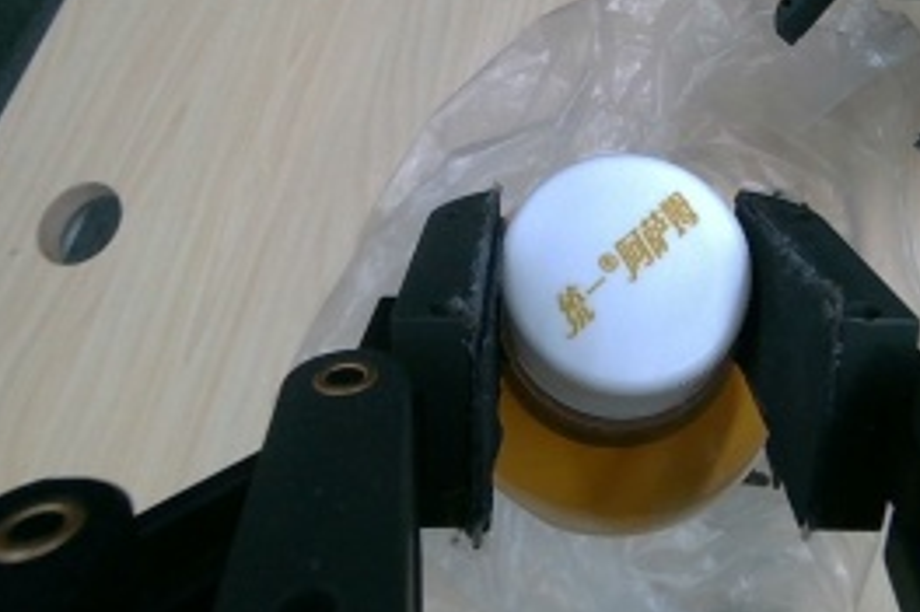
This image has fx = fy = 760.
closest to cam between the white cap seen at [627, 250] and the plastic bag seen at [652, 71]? The white cap
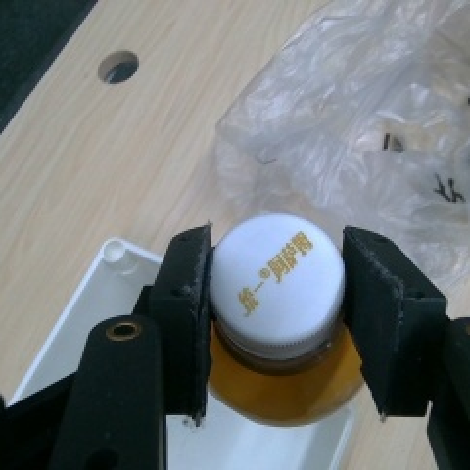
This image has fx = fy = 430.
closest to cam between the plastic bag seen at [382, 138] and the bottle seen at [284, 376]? The bottle
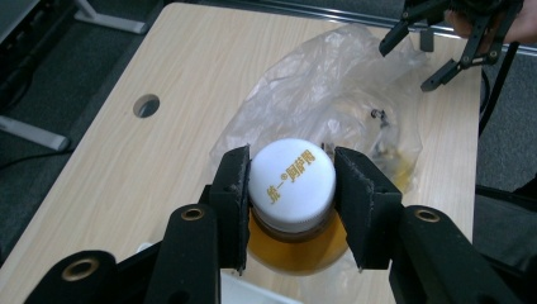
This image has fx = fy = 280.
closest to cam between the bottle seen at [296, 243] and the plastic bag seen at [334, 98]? The bottle
